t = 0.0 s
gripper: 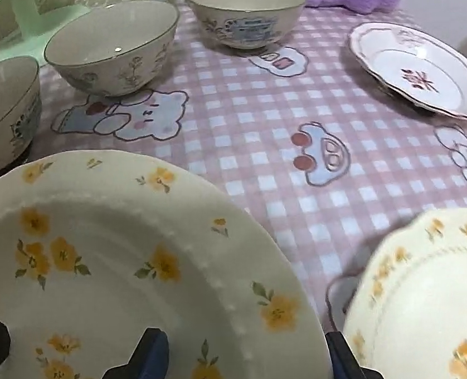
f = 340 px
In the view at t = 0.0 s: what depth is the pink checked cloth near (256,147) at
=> The pink checked cloth near (256,147) sits about 27.2 cm away.
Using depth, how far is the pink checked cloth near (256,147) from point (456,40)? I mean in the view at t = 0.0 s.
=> Around 64.2 cm, point to point.
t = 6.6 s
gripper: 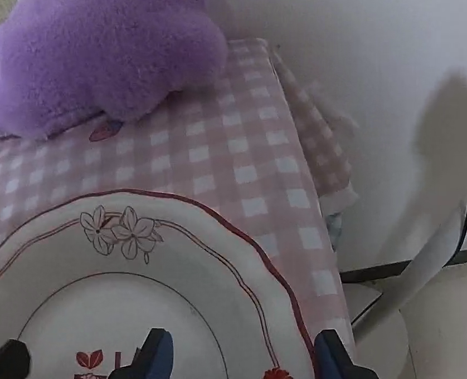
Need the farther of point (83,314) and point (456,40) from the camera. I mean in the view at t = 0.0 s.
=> My answer is point (456,40).
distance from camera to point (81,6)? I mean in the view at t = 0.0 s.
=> 43.9 cm or so.
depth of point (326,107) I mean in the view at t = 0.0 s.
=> I'd estimate 30.3 cm.
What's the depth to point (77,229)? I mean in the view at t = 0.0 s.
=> The camera is 12.8 cm from point (77,229).
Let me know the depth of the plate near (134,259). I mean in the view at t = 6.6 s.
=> Somewhere near 14.9 cm.
